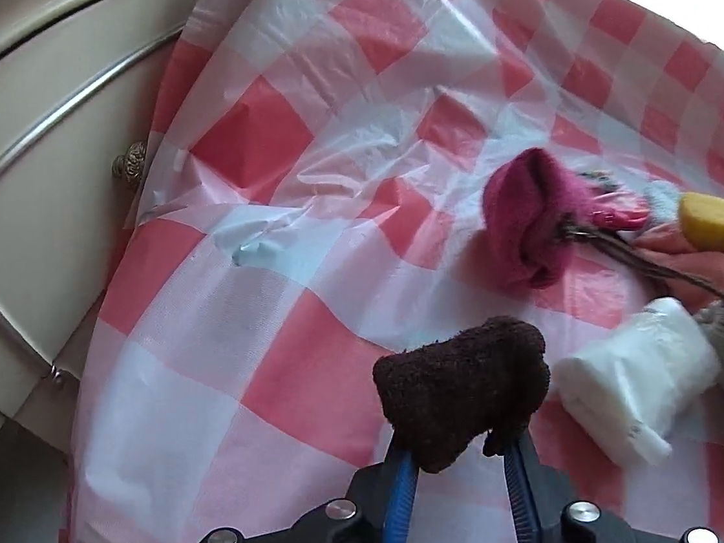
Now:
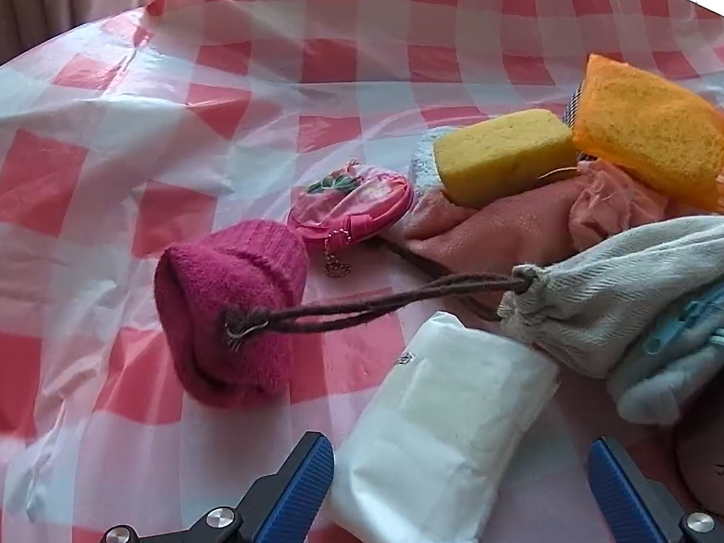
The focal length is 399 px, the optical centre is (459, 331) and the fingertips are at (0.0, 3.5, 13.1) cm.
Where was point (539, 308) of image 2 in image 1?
out of view
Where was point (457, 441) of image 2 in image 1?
[673, 375]
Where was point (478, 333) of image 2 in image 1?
[693, 321]
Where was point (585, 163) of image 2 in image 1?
out of view
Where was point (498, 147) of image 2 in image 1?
out of view
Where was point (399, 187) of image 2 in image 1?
[644, 209]
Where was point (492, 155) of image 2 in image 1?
out of view
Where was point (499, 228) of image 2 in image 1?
[710, 267]
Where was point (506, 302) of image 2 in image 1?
[710, 310]
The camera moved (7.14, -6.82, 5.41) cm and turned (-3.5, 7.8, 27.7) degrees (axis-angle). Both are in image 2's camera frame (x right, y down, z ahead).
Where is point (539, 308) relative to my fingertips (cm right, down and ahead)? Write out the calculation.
In image 1: out of view, so can't triangulate
Depth by eye ~ 13.8 cm
Right of the camera = (x - centre x) * depth / focal length = (539 - 459) * 13.8 / 399 = 2.8 cm
Down from the camera = (y - centre y) * depth / focal length = (308 - 331) * 13.8 / 399 = -0.8 cm
From the fingertips = (right, down, depth) - fingertips = (2.8, -0.8, 13.8) - (0.0, 3.5, 13.1) = (2.8, -4.3, 0.7) cm
Is that point where the fingertips would close? no
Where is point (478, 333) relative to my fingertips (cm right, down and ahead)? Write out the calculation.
In image 1: (693, 321)
Lens distortion: too large to triangulate
Depth by eye ~ 14.2 cm
Right of the camera = (x - centre x) * depth / focal length = (478 - 459) * 14.2 / 399 = 0.7 cm
Down from the camera = (y - centre y) * depth / focal length = (333 - 331) * 14.2 / 399 = 0.1 cm
From the fingertips = (right, down, depth) - fingertips = (0.7, 0.1, 14.2) - (0.0, 3.5, 13.1) = (0.7, -3.4, 1.1) cm
Is that point where the fingertips would close? no
